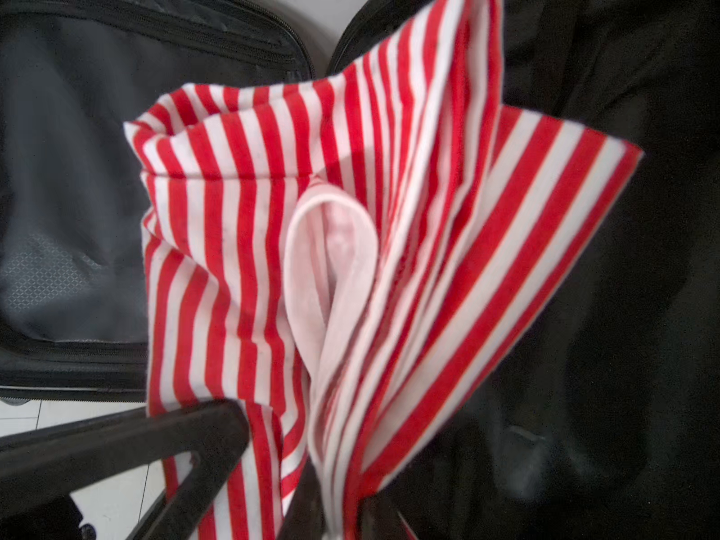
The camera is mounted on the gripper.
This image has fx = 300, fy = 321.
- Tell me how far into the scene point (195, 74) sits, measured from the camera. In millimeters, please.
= 293
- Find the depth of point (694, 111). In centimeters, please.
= 15.7
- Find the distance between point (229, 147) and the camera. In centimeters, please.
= 9.3
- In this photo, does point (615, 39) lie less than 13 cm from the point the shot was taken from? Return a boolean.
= False
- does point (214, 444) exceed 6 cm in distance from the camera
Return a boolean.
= True
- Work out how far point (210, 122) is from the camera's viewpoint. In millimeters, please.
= 90
